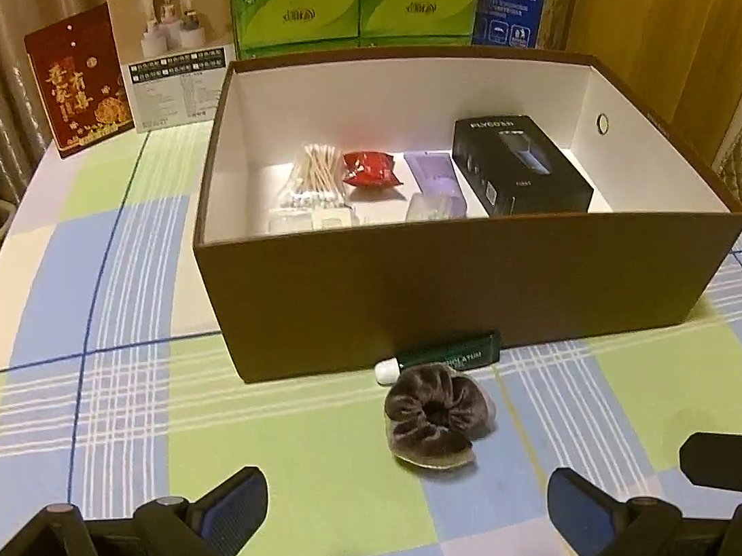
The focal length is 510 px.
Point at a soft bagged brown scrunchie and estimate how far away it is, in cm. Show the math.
Pixel: (435, 408)
Edge pixels: (412, 463), (457, 372)
Span in pixels = sqrt((457 - 412)**2 + (463 - 372)**2) = 102 px
Actual span ~ 5.7 cm
Depth = focal length * actual span / span in pixels = 510 * 5.7 / 102 = 28.5 cm
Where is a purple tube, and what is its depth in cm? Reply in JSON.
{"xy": [431, 169], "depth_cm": 43.1}
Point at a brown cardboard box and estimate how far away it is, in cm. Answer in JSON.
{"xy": [333, 298], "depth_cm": 26.4}
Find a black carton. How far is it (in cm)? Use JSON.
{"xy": [511, 163], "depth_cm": 39.6}
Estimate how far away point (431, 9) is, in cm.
45.8
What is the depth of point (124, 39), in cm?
38.9
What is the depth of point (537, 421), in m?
0.310
